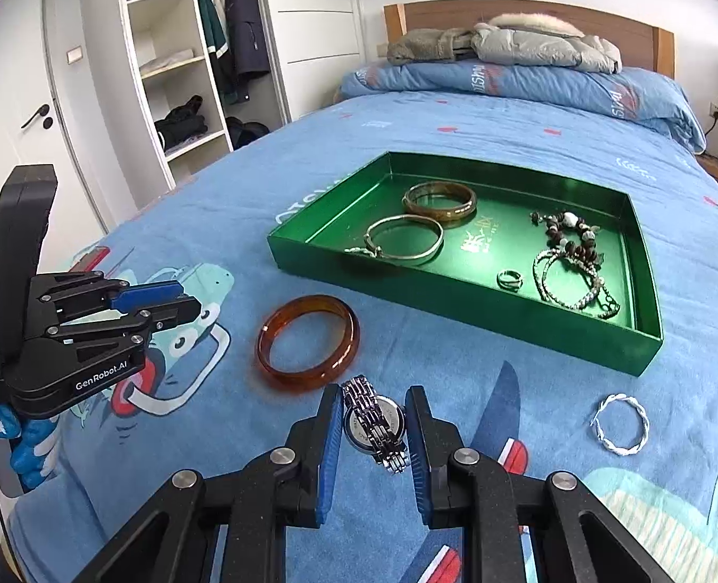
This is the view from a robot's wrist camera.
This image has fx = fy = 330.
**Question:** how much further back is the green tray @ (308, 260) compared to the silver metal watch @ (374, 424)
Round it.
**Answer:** Estimated 15 cm.

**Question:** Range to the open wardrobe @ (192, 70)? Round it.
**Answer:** About 106 cm from the camera.

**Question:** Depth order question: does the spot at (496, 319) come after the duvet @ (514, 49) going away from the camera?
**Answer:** No.

